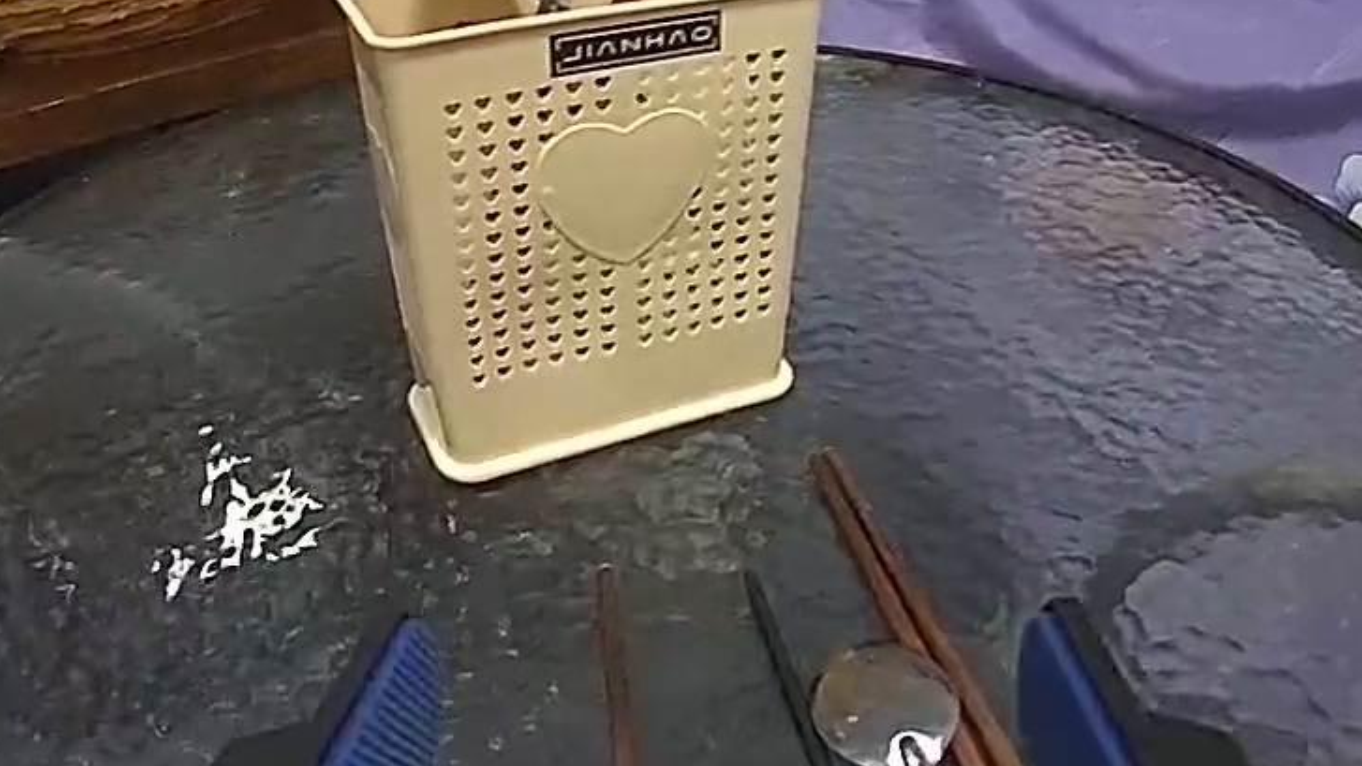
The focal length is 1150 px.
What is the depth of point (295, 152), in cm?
62.2
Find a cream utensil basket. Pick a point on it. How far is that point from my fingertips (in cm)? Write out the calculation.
Where the fingertips would meet: pixel (733, 624), depth: about 13.1 cm
Cream utensil basket: pixel (587, 180), depth: about 34.3 cm
Forward = object depth - fingertip depth = 34.3 - 13.1 = 21.2 cm
Right of the fingertips: about -4.4 cm
Down from the fingertips: about -7.8 cm
Distance = sqrt(forward^2 + right^2 + down^2) = sqrt(21.2^2 + (-4.4)^2 + (-7.8)^2) = 23.0 cm
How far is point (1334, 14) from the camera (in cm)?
82.8
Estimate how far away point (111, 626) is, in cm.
31.6
